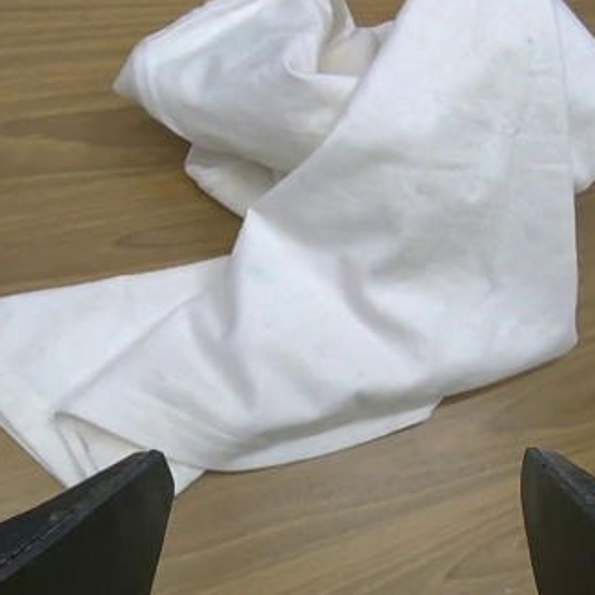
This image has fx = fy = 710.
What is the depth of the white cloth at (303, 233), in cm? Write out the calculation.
True size: about 23.2 cm
Endpoints: (122, 71), (475, 386)
Size in the image = sqrt((475 - 122)^2 + (386 - 71)^2) = 473 px
Depth = focal length * true size / size in the image = 710 * 23.2 / 473 = 34.8 cm
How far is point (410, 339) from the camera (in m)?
0.349
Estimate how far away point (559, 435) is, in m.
0.403
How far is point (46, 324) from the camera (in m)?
0.328
